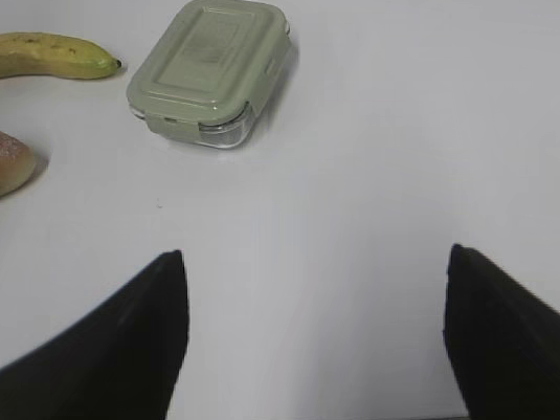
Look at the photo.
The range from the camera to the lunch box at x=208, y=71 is 40.5 cm.
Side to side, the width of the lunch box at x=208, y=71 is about 10.9 cm.
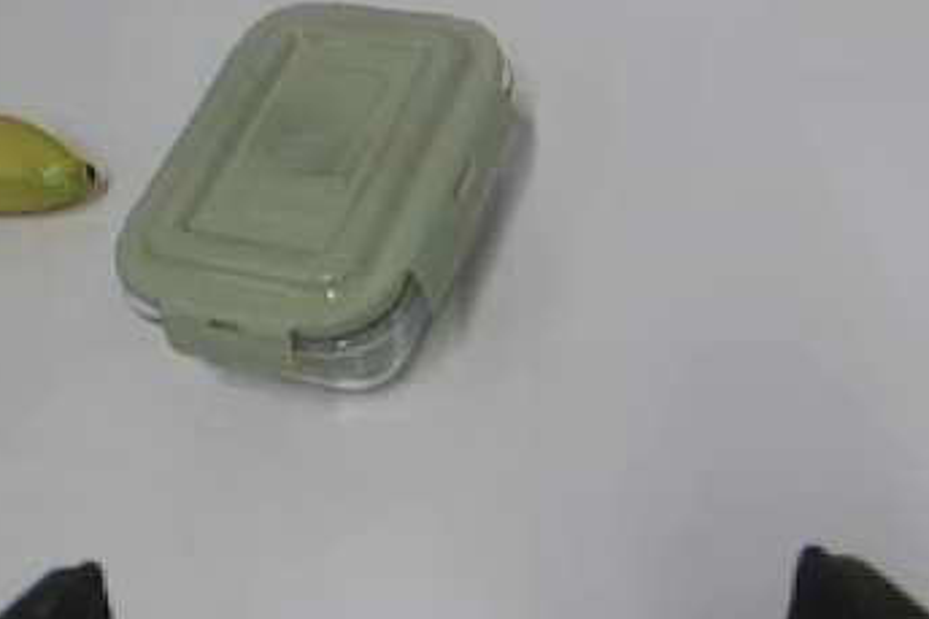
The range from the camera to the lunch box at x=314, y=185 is 42.0 cm.
